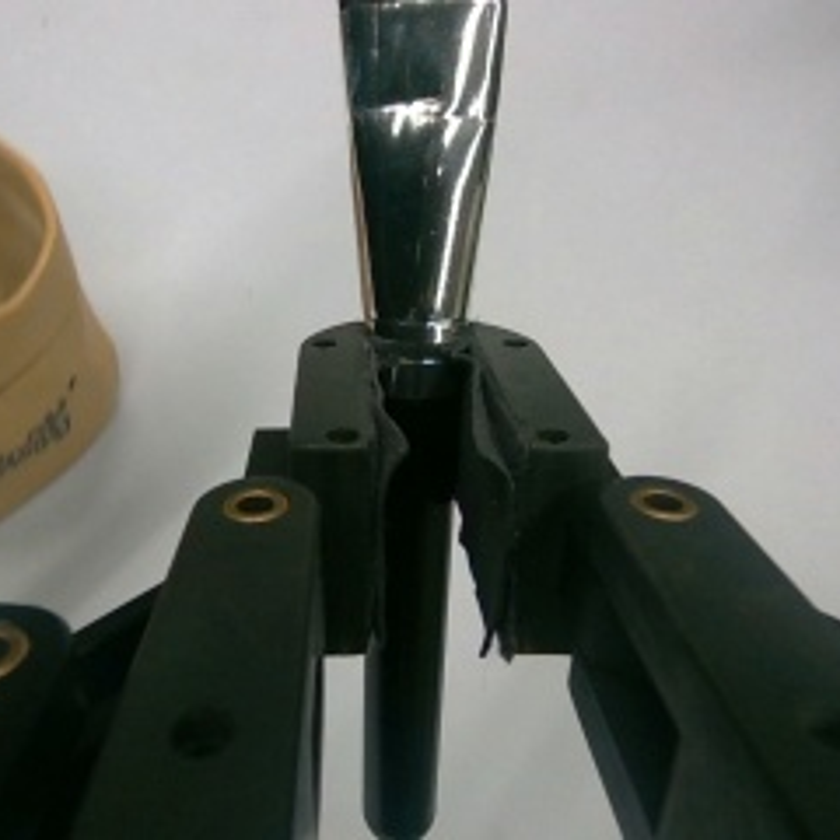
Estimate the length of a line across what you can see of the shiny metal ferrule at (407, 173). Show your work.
Physical size ≈ 1.4 cm
Opposite edges: (355, 173), (488, 173)
Size in pixels = 488 - 355 = 133 px
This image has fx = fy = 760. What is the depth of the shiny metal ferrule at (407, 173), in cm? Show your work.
Distance from the camera = focal length * physical size / size in pixels = 760 * 1.4 / 133 = 8.0 cm
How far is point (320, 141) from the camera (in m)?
0.28
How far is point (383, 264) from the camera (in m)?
0.08
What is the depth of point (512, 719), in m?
0.20
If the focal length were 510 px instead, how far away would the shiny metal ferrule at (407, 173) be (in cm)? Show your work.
Distance from the camera = focal length * physical size / size in pixels = 510 * 1.4 / 133 = 5.4 cm
